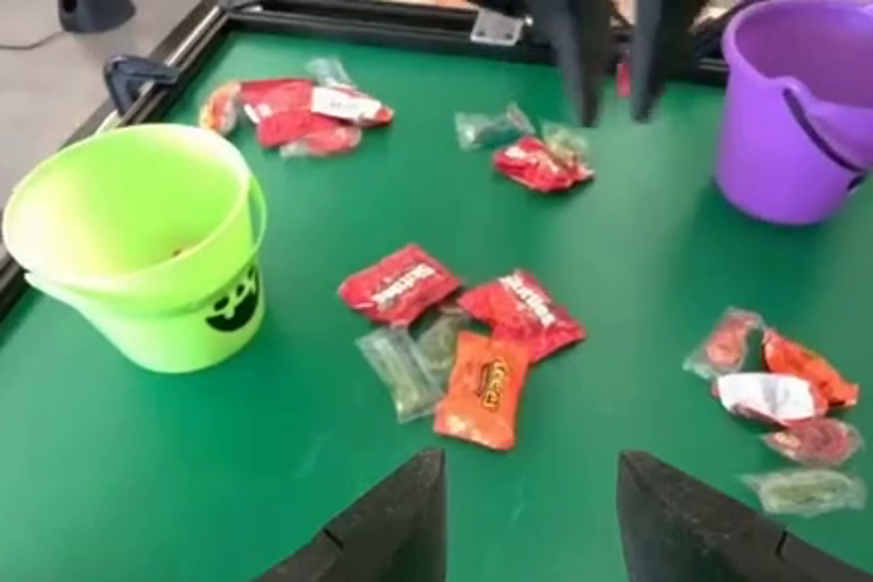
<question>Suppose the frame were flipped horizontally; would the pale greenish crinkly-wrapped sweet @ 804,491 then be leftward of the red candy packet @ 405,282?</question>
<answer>Yes.</answer>
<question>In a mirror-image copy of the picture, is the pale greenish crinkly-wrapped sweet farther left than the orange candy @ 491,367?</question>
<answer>Yes.</answer>
